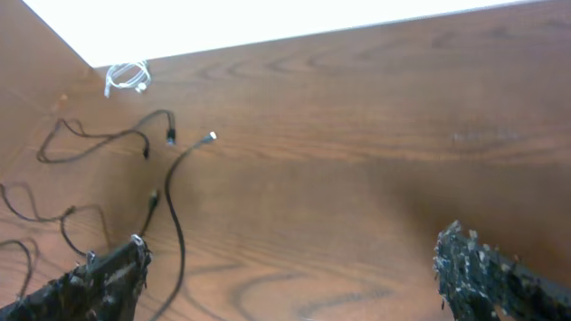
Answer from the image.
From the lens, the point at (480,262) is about 76 millimeters away.
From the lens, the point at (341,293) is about 352 millimeters away.
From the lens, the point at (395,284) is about 340 millimeters away.
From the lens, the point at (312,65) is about 610 millimeters away.
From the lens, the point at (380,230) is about 379 millimeters away.
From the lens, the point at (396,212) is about 385 millimeters away.
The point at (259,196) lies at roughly 469 millimeters from the camera.
